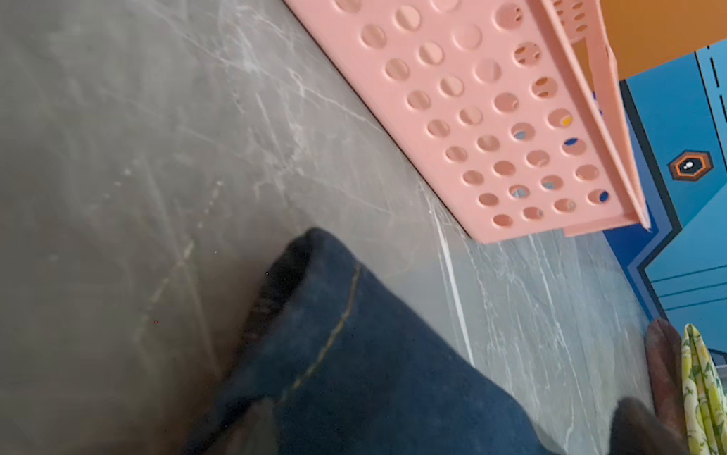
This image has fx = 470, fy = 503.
The image puts pixel column 595, row 428 at a depth of 32.1 cm.
Of the pair pixel column 205, row 299 and pixel column 390, row 80, the one farther out is pixel column 390, row 80.
In camera coordinates, pixel column 124, row 424 has a depth of 10.6 cm.
A string stretched from pixel column 205, row 299 to pixel column 635, row 440 would measure 9.6 cm.
In this image, the depth of pixel column 83, row 60 is roughly 11.2 cm.
From where the picture was taken, pixel column 138, row 427 is about 10.8 cm away.
